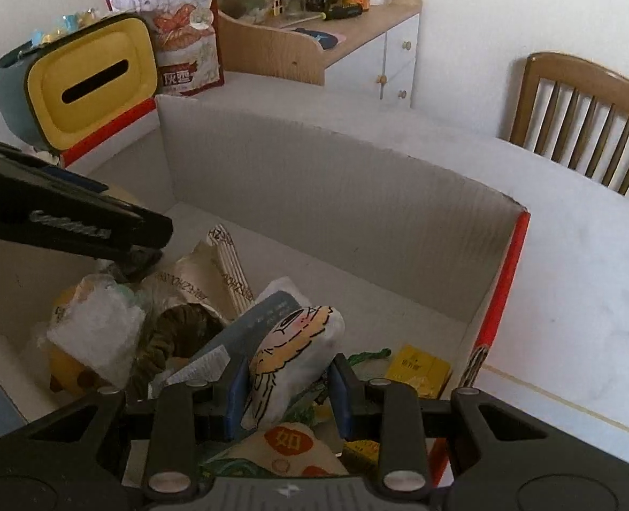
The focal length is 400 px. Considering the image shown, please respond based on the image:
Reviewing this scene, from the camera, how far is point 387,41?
28.96 inches

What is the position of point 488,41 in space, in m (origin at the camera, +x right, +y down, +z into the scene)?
(0.465, -0.562, 0.872)

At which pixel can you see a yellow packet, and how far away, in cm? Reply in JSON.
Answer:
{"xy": [420, 367], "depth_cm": 20.6}

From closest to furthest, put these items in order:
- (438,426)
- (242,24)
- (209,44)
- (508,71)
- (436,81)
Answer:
(438,426), (209,44), (242,24), (508,71), (436,81)

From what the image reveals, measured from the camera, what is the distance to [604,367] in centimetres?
23.7

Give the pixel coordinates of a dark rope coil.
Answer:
(177, 335)

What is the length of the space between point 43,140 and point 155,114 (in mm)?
196

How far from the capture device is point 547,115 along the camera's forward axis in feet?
2.690

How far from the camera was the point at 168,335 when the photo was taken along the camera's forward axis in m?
0.183

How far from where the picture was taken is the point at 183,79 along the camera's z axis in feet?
1.626

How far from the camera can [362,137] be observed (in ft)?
1.415

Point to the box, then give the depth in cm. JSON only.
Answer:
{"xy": [345, 190], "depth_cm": 24.9}

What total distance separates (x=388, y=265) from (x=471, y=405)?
0.187 metres

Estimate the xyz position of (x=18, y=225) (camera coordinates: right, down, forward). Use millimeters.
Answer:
(-86, -10, 93)

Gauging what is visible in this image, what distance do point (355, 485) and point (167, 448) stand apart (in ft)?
0.112

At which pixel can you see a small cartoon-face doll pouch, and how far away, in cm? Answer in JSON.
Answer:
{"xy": [292, 346], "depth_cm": 12.8}

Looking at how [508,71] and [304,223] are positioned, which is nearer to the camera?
[304,223]

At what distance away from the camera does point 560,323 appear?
26.6 cm

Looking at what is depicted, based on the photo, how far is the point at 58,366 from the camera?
0.193 m

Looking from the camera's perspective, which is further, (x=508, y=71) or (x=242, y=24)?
(x=508, y=71)

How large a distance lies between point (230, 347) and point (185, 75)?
44.5 cm
